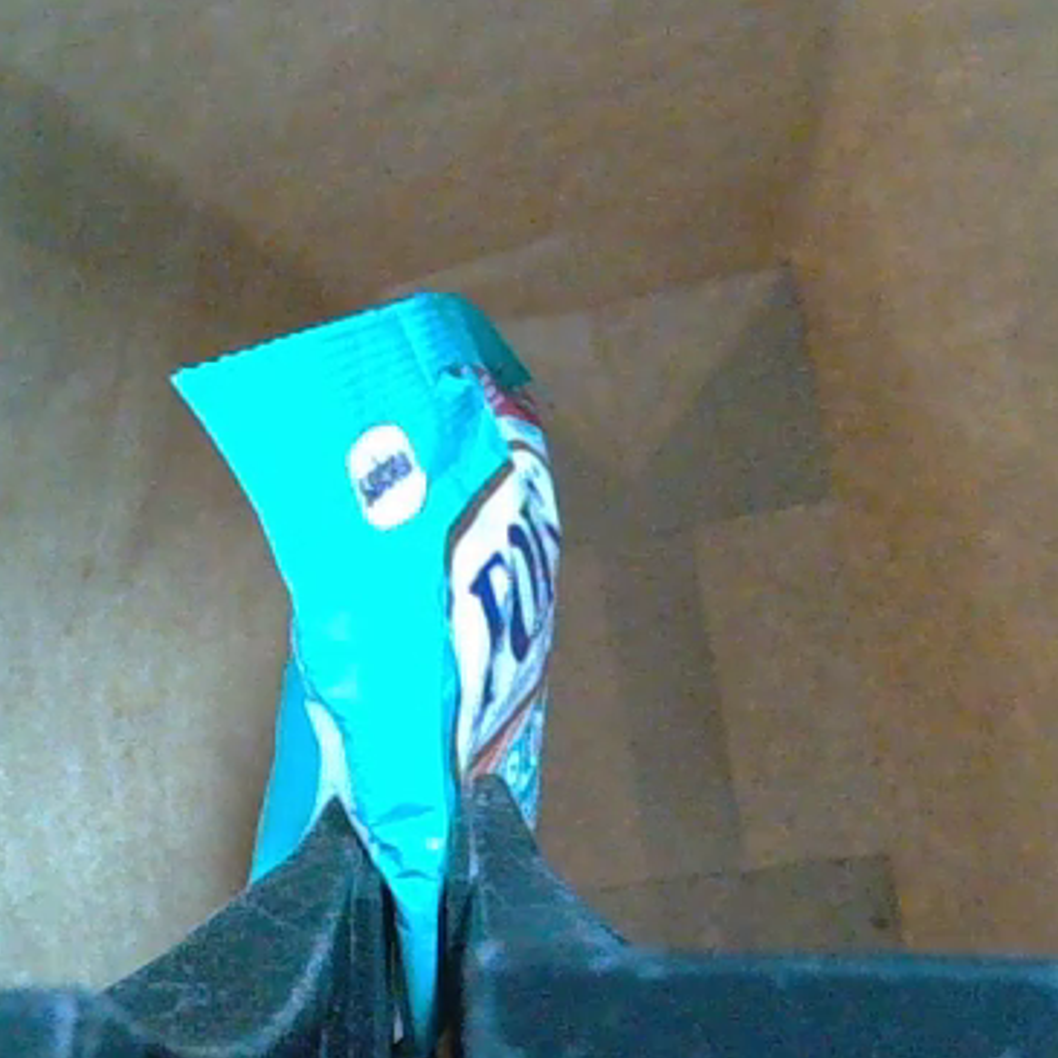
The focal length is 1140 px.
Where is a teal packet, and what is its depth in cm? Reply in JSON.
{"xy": [381, 433], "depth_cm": 11.8}
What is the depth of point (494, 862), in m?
0.107
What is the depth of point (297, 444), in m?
0.108
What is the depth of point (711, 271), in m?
0.326
